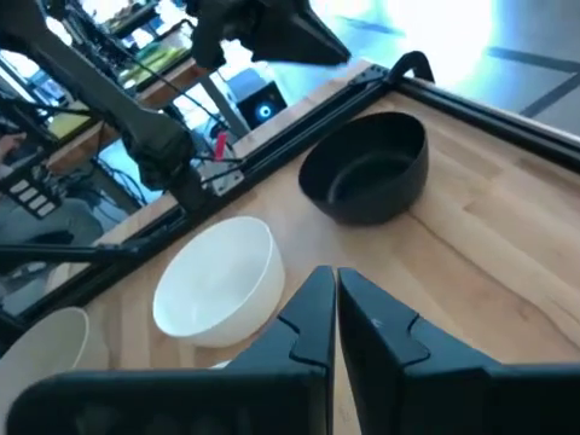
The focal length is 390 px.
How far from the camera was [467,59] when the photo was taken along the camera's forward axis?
7.263 feet

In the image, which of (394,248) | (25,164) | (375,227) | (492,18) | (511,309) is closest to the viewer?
(511,309)

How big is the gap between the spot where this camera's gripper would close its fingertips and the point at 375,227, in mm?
348

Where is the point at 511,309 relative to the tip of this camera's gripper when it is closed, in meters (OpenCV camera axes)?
(0.163, 0.056, 0.198)

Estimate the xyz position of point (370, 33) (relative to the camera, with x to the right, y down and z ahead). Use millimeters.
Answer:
(676, -1545, 3262)

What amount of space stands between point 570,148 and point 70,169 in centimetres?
166.5

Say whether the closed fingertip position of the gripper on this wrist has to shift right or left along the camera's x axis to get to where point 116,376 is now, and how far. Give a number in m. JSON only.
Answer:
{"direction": "left", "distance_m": 0.030}

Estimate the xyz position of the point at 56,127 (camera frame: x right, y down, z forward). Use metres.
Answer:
(-0.977, -0.377, 1.679)

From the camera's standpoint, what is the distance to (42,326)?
1.758ft

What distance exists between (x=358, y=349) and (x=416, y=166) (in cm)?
34.1

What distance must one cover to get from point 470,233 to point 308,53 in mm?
226

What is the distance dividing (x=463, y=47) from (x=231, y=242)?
7.875ft

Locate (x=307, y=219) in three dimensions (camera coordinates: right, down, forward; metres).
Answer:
(0.024, 0.002, 0.519)

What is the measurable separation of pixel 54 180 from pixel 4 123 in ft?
0.989

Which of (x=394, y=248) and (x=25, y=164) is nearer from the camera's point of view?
(x=394, y=248)

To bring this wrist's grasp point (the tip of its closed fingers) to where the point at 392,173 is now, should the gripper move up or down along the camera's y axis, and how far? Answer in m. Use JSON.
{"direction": "up", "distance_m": 0.074}

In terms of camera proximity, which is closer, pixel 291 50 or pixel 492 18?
pixel 291 50

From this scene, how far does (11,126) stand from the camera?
1.636m

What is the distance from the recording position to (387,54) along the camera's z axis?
109.84 inches

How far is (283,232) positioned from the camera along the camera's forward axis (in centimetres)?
52.4

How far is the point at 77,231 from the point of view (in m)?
1.614

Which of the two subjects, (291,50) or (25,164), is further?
(25,164)

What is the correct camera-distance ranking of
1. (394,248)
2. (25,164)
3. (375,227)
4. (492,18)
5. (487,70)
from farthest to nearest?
(492,18) → (487,70) → (25,164) → (375,227) → (394,248)

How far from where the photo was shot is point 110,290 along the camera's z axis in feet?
2.113

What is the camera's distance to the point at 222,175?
0.657 meters

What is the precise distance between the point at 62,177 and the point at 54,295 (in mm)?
1163

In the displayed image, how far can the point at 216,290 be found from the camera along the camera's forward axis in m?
0.498
